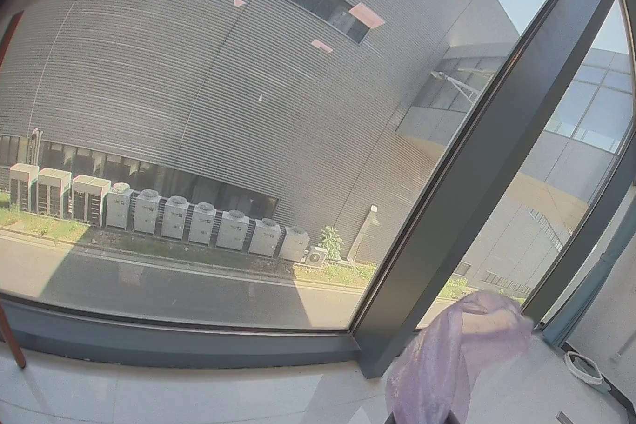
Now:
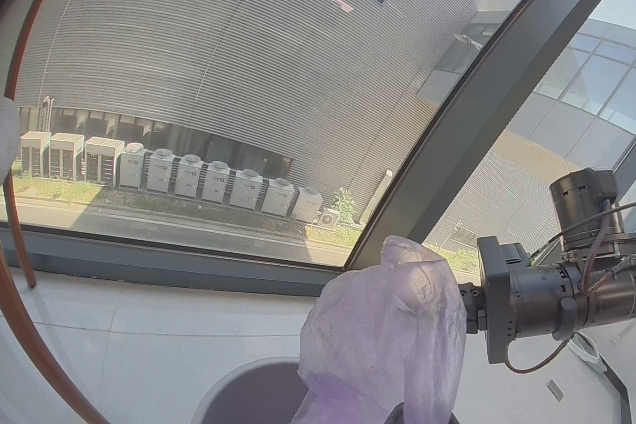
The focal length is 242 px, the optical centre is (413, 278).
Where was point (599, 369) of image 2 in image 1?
[603, 389]
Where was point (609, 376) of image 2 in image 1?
[614, 394]
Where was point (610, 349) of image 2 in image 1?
[611, 368]
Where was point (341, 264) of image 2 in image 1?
[346, 320]
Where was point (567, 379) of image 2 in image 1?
[572, 404]
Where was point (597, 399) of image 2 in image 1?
[606, 420]
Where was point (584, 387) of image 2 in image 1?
[592, 412]
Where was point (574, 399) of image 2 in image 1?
out of view
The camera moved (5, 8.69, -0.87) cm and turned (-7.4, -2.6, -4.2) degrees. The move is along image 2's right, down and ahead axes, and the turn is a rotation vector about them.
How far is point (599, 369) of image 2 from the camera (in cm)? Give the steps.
Match in image 1: (603, 389)
Lens distortion: too large to triangulate
Estimated depth ≈ 178.2 cm
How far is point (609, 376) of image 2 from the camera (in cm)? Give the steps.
Match in image 1: (614, 394)
Lens distortion: too large to triangulate
Estimated depth ≈ 192.3 cm
